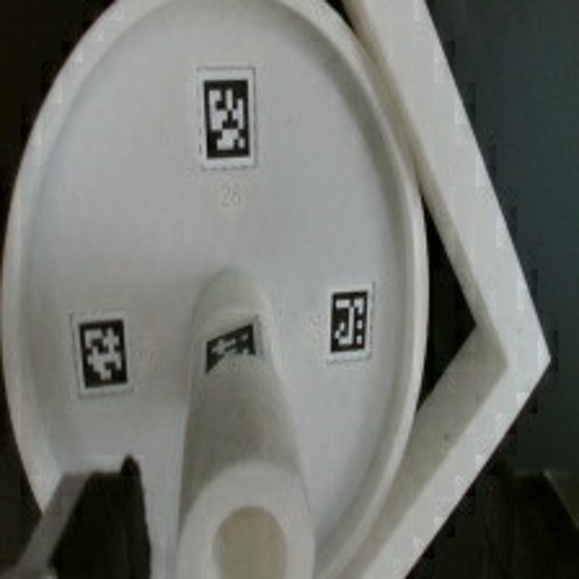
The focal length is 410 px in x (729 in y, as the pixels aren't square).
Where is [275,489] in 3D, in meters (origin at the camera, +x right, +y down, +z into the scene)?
(-0.005, 0.035, 0.122)

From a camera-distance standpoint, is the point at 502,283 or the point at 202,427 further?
the point at 502,283

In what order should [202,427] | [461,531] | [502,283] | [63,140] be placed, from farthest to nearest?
[461,531] → [502,283] → [63,140] → [202,427]

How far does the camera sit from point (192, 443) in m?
0.138

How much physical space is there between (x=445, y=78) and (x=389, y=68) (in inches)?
1.02

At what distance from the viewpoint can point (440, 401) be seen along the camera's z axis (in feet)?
0.773

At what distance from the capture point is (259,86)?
0.188m

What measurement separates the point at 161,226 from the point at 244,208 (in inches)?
1.53

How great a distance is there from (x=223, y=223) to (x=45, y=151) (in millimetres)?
76

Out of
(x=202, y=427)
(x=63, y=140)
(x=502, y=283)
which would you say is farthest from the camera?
(x=502, y=283)

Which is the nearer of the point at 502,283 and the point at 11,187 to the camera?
the point at 11,187

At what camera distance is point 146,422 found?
21.0 cm

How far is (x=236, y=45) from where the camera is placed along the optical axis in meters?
0.182

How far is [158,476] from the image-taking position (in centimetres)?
21.8

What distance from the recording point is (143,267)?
194 mm

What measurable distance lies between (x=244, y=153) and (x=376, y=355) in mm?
97

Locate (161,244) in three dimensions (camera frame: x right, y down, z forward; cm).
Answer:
(-6.3, -1.1, 19.4)

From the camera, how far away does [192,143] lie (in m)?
0.187

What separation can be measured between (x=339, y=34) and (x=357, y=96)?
22 millimetres

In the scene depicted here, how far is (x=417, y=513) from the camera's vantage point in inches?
8.89

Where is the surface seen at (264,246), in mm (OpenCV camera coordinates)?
(-14, -11, 204)

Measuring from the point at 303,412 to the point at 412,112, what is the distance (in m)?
0.107

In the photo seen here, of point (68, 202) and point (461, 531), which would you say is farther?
point (461, 531)
